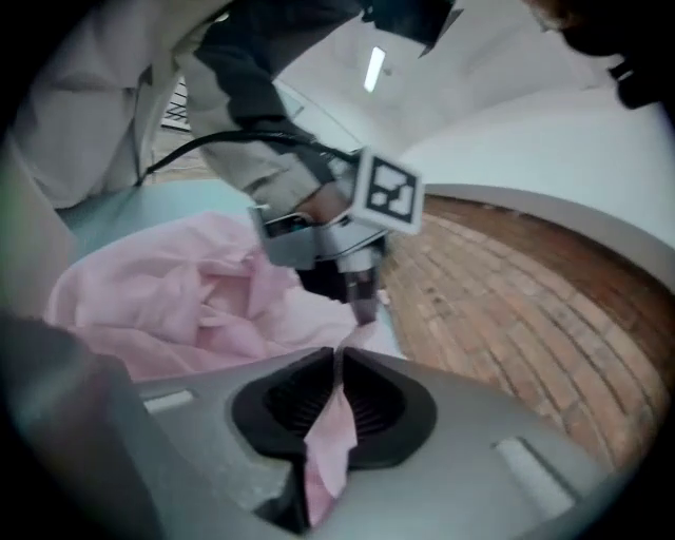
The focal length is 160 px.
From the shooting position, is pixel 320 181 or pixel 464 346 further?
pixel 464 346

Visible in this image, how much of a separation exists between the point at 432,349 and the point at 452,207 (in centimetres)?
75.9

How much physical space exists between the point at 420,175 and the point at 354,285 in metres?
0.122

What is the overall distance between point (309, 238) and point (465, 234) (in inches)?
28.70

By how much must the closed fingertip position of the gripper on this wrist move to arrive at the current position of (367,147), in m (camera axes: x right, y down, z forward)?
(0.029, -0.152, 0.002)

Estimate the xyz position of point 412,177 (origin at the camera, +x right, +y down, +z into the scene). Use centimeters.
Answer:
(6.5, -8.2, 12.2)

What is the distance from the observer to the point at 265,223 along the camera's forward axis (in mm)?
129

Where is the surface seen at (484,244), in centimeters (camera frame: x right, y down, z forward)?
(54.3, -9.5, 47.0)

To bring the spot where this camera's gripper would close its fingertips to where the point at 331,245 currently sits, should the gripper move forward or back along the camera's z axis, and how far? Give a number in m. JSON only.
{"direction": "forward", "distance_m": 0.025}

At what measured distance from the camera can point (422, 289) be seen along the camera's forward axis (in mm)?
597

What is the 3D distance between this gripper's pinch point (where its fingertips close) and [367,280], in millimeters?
72

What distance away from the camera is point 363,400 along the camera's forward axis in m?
0.079

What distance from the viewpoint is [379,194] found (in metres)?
0.116

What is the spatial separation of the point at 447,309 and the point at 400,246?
0.540 meters

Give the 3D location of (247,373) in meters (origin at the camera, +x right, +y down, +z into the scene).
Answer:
(-0.045, 0.051, 0.063)

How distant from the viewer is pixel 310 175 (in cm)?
12.4

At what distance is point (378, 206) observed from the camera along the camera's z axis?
4.60 inches

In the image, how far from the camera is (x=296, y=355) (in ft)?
0.306

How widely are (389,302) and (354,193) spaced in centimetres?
65.6

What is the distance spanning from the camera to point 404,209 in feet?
0.406

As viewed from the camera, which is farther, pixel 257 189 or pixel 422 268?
pixel 422 268

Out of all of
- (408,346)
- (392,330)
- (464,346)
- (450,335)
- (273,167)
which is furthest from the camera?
(392,330)

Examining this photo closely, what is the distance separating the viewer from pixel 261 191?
12.9 cm

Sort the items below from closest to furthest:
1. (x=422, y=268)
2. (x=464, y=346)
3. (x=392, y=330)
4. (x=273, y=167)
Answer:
(x=273, y=167)
(x=464, y=346)
(x=392, y=330)
(x=422, y=268)

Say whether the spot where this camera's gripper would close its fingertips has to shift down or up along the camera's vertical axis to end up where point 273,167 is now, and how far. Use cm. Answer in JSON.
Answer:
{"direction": "up", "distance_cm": 14.1}

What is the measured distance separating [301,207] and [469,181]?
82.9 cm

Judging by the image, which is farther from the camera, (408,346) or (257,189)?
(408,346)
